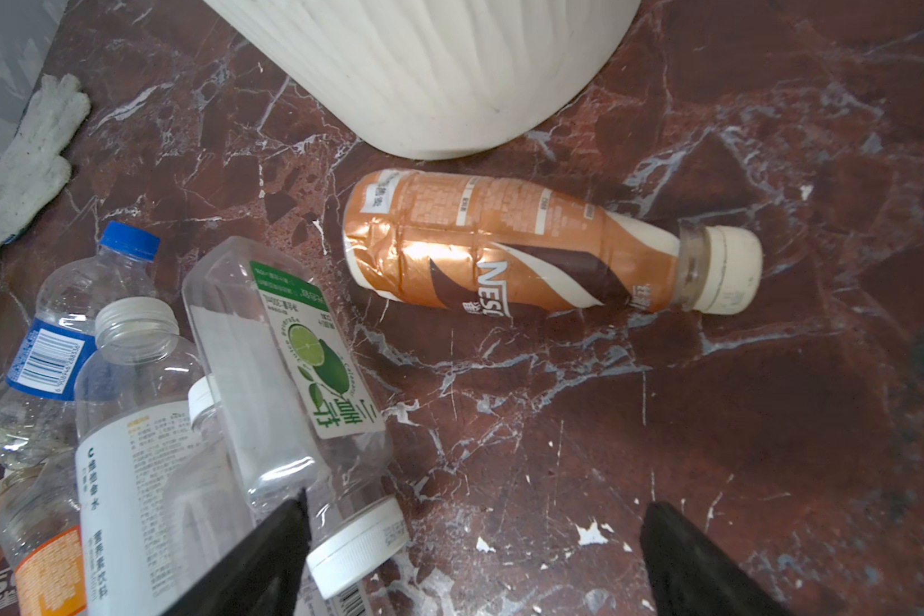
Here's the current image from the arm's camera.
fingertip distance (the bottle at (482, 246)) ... 8.8 centimetres
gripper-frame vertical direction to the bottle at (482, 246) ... up
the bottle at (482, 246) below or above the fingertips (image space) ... above
